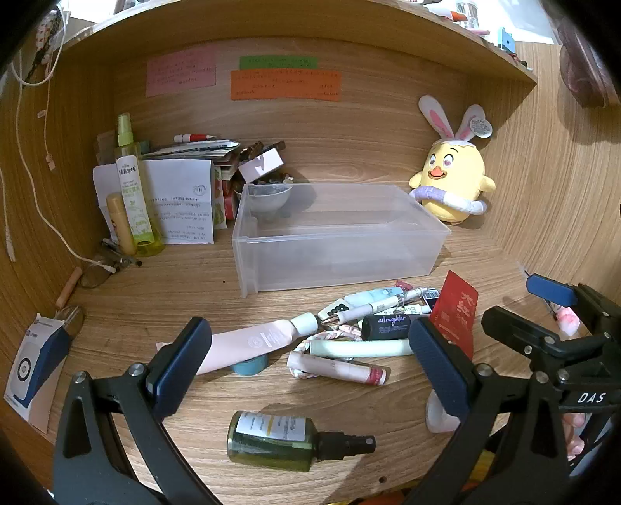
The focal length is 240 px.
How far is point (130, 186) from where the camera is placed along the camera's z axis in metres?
0.250

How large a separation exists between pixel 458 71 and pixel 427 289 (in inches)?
20.85

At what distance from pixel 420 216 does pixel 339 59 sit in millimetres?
336

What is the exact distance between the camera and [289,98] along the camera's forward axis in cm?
38.5

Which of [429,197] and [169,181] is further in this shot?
[429,197]

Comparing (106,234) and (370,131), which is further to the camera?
(370,131)

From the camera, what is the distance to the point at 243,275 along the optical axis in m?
0.245

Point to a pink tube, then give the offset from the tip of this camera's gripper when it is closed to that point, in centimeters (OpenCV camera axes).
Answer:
(249,342), offset (-5.1, 4.1, 5.6)

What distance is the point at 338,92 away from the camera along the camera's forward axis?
15.33 inches

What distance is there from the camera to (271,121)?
40.5 cm

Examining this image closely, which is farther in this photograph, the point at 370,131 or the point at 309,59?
the point at 370,131

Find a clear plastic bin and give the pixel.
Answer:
[337,248]

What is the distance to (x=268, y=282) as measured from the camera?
26.3 cm

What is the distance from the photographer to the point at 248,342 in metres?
0.186

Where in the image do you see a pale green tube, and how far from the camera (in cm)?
(361, 347), 19.6 cm

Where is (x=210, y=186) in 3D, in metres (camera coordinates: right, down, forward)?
(-0.138, -0.091, 0.302)

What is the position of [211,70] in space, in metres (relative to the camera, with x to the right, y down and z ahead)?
(-0.184, -0.336, 0.320)

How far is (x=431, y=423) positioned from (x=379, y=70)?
557 millimetres

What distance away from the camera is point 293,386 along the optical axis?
180 mm

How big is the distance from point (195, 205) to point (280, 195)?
0.434 ft

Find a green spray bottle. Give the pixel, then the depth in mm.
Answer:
[280, 439], 100 mm
